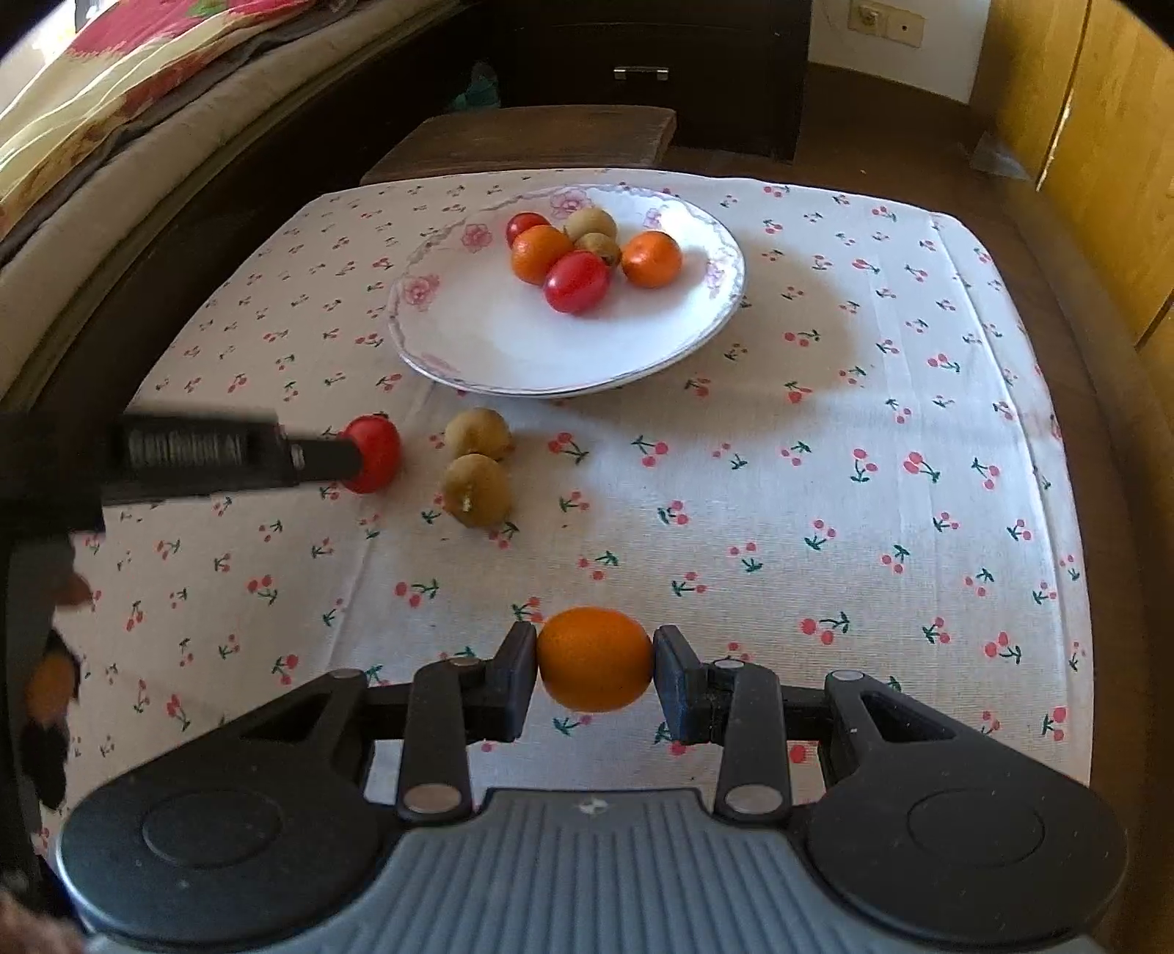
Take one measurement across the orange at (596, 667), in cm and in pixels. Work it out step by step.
Actual size ~ 2.7 cm
Endpoints: (596, 607), (596, 713)
Size in pixels = 713 - 607 = 106 px
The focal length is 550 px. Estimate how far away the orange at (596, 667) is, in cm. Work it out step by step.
Distance from the camera = focal length * actual size / size in pixels = 550 * 2.7 / 106 = 14.0 cm
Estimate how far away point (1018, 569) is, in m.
0.184
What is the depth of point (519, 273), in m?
0.280
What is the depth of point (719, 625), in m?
0.196
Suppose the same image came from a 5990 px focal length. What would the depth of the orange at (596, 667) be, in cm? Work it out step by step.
Distance from the camera = focal length * actual size / size in pixels = 5990 * 2.7 / 106 = 152.6 cm
